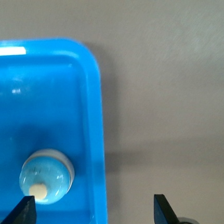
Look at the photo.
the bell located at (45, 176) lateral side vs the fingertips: Left.
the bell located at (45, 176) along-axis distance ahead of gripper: 0.057 metres.
